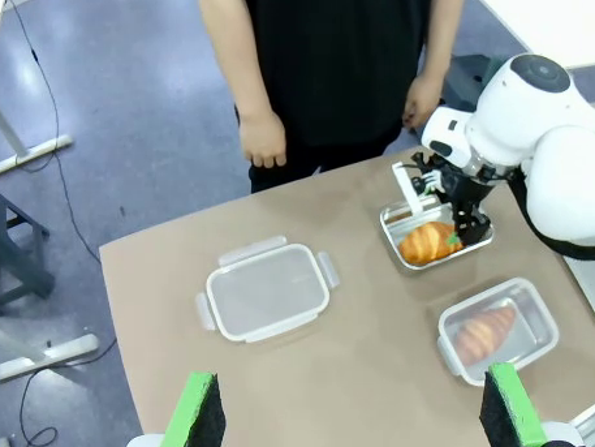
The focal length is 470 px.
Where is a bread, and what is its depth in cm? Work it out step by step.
Pixel: (432, 241)
Endpoints: (420, 226), (436, 260)
Apparent span = √((436 - 420)² + (260 - 226)²) = 38 px
Actual span ≈ 6.4 cm
Depth = focal length · actual span / apparent span = 470 · 6.4 / 38 = 79.2 cm
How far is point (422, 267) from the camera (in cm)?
76.8
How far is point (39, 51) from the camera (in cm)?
216.9
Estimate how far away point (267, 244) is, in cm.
79.8
